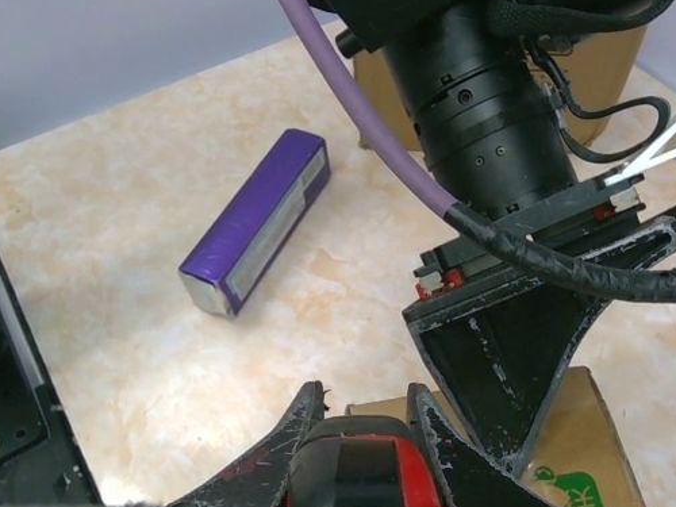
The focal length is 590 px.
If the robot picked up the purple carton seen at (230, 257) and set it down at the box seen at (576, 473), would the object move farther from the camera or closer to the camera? closer
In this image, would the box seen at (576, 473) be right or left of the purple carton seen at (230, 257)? right
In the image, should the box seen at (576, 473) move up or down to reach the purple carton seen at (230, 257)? up
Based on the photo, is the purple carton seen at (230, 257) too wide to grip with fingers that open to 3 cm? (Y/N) Y
